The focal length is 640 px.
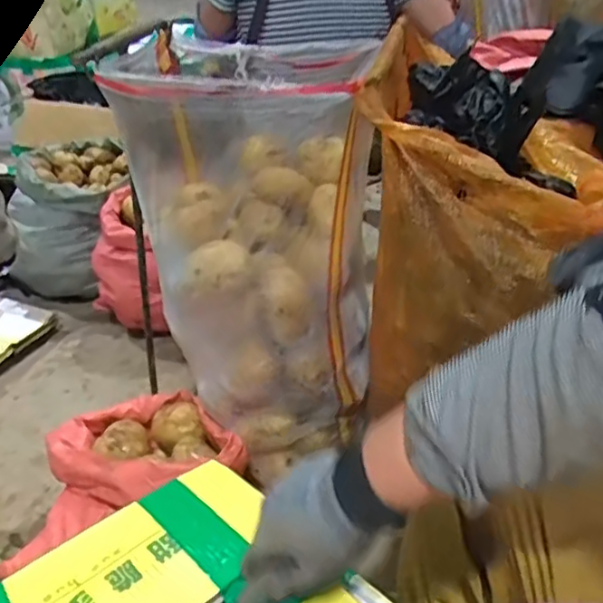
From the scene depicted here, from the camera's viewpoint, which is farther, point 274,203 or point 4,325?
point 4,325

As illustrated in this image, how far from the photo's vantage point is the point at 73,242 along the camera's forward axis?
1.448 meters

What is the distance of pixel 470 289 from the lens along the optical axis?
64.7 cm

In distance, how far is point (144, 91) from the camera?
672 millimetres

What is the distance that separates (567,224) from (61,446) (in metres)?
0.721

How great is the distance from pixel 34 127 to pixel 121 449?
1262 mm

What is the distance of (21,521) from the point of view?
1.016 m

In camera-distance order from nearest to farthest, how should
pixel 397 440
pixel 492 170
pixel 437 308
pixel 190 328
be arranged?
pixel 397 440 → pixel 492 170 → pixel 437 308 → pixel 190 328

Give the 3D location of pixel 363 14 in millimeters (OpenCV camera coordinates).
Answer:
(129, -600, 1340)

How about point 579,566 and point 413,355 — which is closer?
point 579,566

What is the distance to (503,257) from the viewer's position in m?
0.623

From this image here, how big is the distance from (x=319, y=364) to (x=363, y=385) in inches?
3.82

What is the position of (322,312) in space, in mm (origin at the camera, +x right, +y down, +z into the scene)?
(27, 14, 812)

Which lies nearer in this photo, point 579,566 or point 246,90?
point 579,566

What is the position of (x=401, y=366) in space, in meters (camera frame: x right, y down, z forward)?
(0.115, 0.074, 0.738)

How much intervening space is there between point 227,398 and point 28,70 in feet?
6.663

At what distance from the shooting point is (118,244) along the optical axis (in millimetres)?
1268

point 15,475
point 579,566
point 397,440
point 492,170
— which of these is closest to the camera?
point 397,440

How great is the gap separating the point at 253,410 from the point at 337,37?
882mm

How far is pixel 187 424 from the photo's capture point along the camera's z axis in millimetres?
952

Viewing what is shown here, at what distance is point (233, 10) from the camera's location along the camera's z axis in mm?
1356

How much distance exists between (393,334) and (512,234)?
171mm

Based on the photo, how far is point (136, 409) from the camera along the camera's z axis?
1.052 meters
